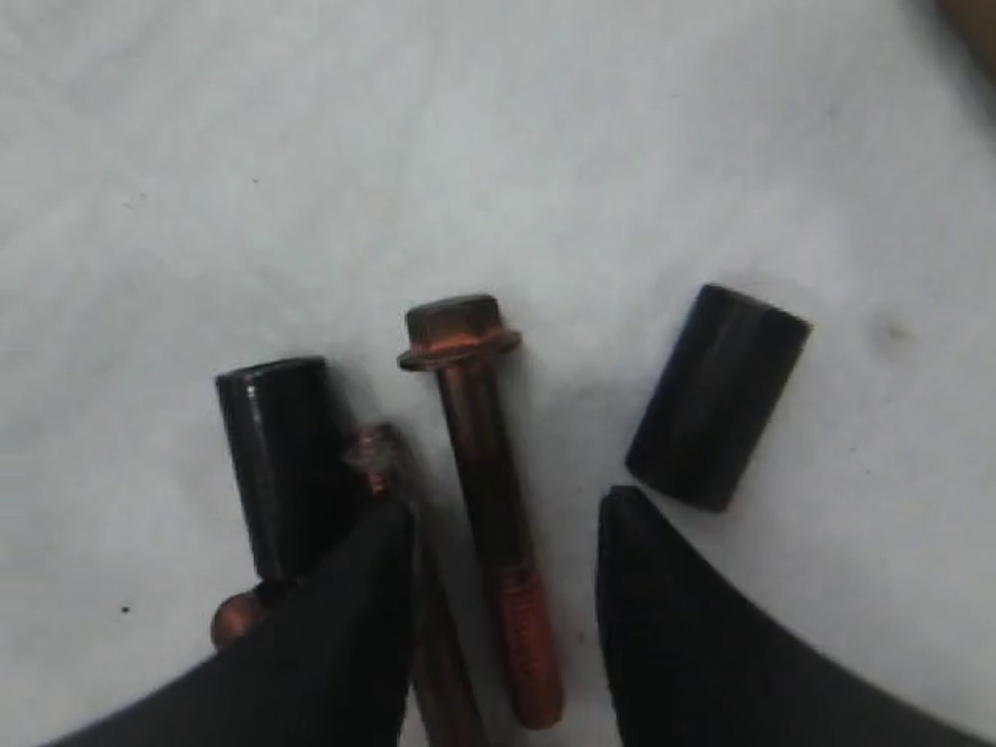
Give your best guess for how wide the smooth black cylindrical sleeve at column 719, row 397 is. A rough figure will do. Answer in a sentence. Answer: The breadth of the smooth black cylindrical sleeve at column 719, row 397 is about 18 millimeters.
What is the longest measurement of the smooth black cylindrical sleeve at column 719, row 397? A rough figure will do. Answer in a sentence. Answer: The true length of the smooth black cylindrical sleeve at column 719, row 397, not its pixel size, is 34 millimeters.
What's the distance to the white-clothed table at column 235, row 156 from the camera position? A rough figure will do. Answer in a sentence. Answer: From the lens, the white-clothed table at column 235, row 156 is about 131 millimeters away.
